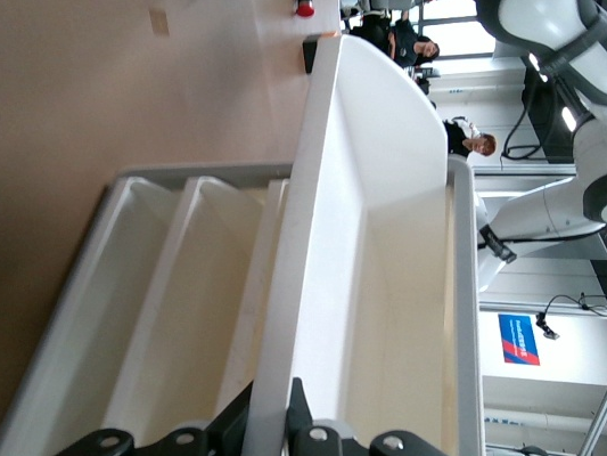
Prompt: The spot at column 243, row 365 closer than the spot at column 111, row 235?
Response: Yes

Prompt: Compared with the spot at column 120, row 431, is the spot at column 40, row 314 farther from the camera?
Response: Yes

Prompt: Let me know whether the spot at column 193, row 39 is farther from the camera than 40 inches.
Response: No

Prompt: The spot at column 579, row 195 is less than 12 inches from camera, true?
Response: No

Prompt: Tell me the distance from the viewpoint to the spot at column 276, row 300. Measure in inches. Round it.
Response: Estimated at 6 inches.

